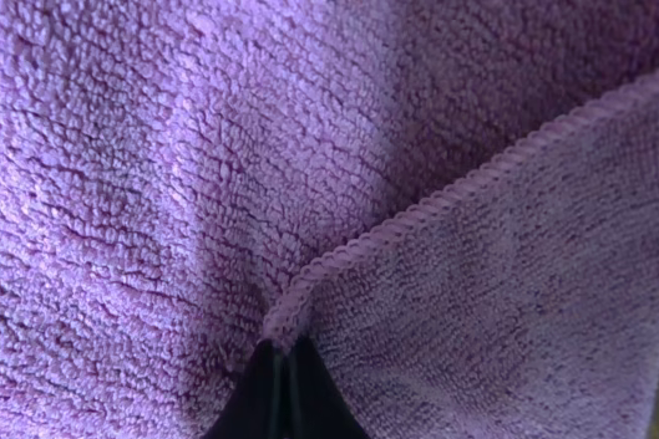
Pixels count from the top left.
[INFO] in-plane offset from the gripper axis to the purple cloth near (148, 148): Left 0.03 metres, up 0.05 metres.
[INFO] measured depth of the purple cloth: 0.08 metres.
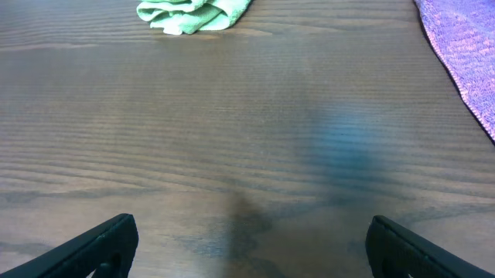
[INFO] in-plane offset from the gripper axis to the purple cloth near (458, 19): Right 0.21 metres, up 0.07 metres.
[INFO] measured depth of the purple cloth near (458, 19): 0.25 metres.
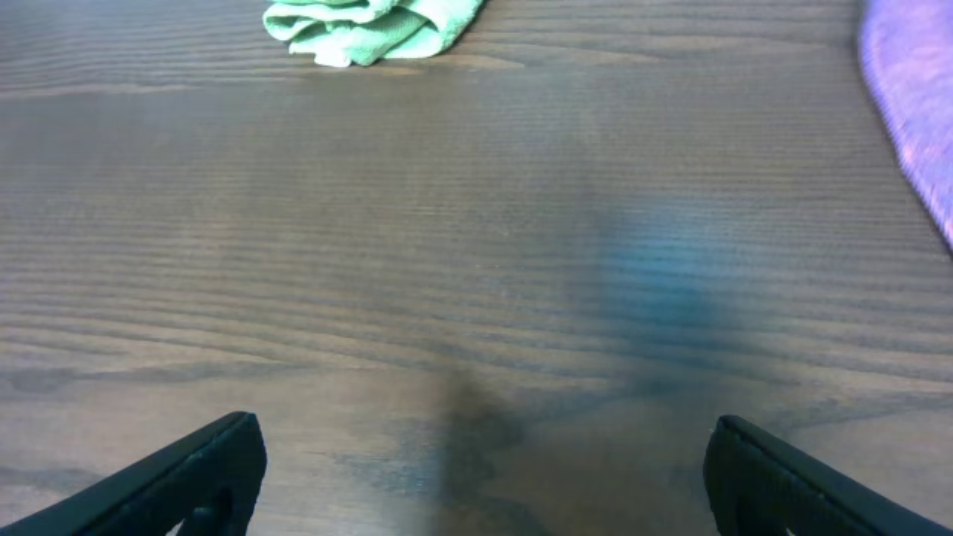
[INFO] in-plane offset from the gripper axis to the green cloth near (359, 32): Left 0.07 metres, up 0.07 metres.
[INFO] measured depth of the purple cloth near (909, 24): 0.25 metres.
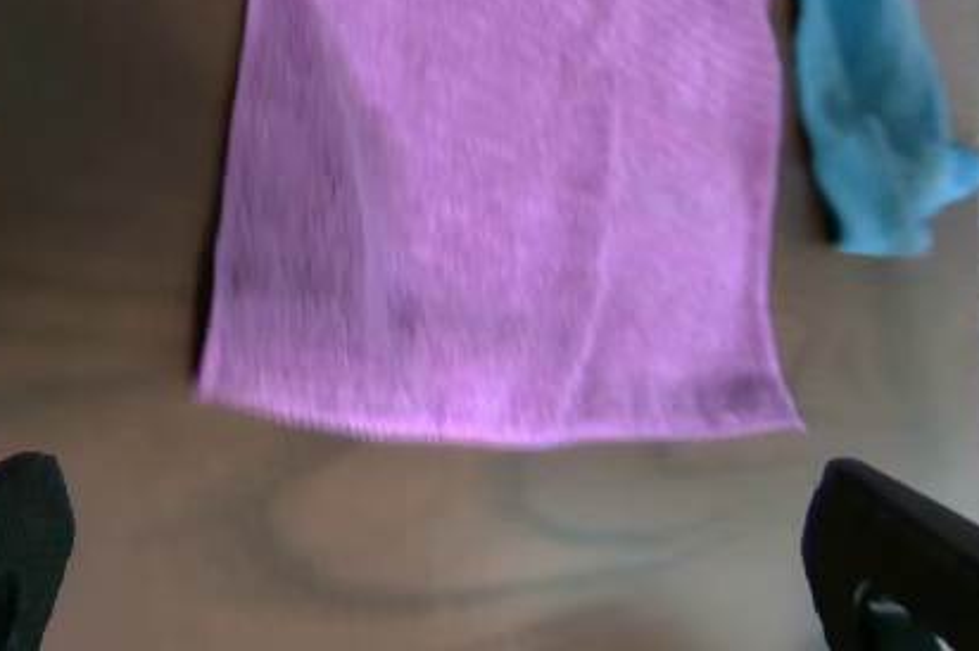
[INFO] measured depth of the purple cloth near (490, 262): 0.24 metres.
